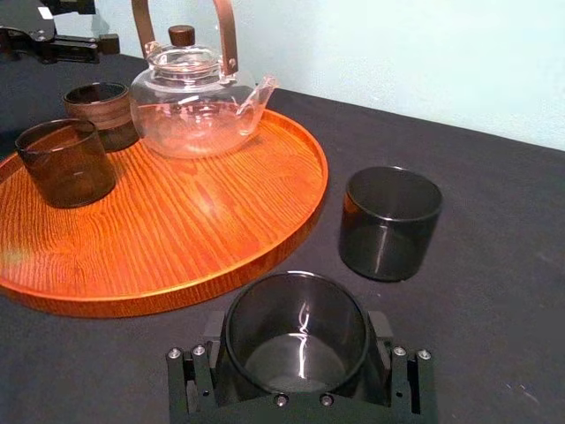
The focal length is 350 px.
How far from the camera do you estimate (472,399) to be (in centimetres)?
18.7

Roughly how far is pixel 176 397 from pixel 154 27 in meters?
0.719

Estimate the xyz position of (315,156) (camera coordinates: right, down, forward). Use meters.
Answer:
(0.034, -0.066, 0.380)

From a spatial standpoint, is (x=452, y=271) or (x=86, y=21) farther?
(x=86, y=21)

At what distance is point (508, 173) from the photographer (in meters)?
0.363

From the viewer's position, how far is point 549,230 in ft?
0.957

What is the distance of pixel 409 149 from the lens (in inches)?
15.83

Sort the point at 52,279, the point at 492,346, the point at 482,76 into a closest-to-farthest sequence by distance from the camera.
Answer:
the point at 492,346, the point at 52,279, the point at 482,76

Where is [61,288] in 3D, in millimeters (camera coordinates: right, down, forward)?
(-158, 50, 244)

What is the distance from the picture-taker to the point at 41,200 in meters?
0.325

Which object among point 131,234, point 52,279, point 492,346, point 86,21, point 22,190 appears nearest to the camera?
point 492,346

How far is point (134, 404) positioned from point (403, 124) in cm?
42.5

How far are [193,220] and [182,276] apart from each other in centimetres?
6.5

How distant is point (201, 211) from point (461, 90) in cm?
35.8

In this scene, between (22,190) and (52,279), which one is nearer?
(52,279)

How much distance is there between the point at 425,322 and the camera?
8.82 inches

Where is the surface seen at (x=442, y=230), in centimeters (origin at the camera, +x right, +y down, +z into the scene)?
(13.4, 1.1, 29.4)

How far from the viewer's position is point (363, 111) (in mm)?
489

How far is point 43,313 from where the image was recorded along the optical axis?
0.233 m

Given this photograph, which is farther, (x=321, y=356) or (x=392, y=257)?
(x=392, y=257)

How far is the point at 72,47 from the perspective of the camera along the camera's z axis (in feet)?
1.091

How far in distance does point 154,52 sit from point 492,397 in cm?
41.2
